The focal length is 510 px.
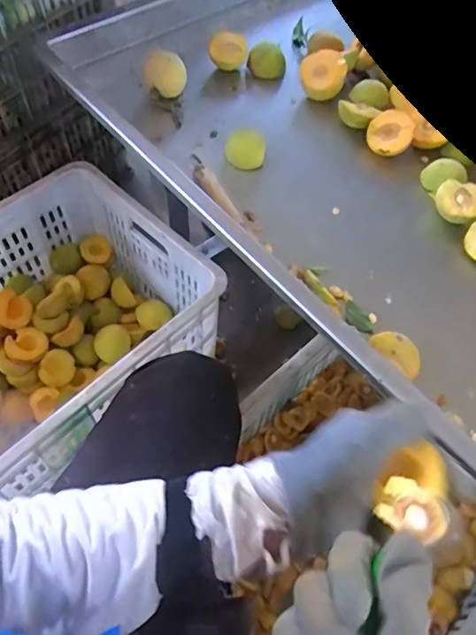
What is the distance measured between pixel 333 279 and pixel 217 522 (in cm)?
35.4

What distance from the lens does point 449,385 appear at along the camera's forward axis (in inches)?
20.65

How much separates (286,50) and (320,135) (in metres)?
0.227

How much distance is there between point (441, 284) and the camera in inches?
23.61

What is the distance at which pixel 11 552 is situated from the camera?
0.285 metres

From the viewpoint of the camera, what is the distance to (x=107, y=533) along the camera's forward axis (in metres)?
0.297

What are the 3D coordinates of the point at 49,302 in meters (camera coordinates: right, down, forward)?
(-0.324, -0.025, 0.875)

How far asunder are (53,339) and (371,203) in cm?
56.1

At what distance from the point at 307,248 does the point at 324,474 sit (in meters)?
0.361

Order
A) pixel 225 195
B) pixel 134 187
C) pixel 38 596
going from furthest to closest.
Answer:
pixel 134 187 → pixel 225 195 → pixel 38 596

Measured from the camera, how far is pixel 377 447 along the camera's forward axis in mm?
326

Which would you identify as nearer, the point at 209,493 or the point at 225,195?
the point at 209,493

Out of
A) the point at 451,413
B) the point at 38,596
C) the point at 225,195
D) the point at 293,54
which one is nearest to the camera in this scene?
the point at 38,596

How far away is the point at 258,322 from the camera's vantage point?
3.257 ft

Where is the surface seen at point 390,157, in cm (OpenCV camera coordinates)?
(20.5, -21.5, 68.7)

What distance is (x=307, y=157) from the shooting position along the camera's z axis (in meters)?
0.691

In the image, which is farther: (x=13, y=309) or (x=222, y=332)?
(x=222, y=332)

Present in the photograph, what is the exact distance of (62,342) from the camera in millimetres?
882

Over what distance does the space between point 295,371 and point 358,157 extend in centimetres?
30.2

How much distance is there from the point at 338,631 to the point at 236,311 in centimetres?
77.7

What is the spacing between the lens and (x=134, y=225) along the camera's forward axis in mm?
850

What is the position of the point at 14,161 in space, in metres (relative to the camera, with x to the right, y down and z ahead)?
(-0.405, -0.283, 0.925)

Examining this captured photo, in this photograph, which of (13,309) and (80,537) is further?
(13,309)
